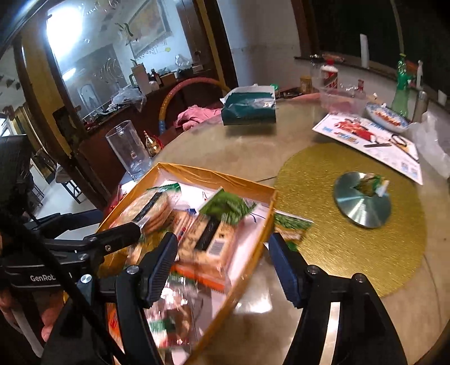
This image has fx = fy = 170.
If the frame stays fixed, which way must the picture move to put the silver disc in the centre, right or left?

left

Using clock directions with 12 straight ahead, is the silver disc nearer 9 o'clock or 3 o'clock for someone in front of the camera facing it?

9 o'clock

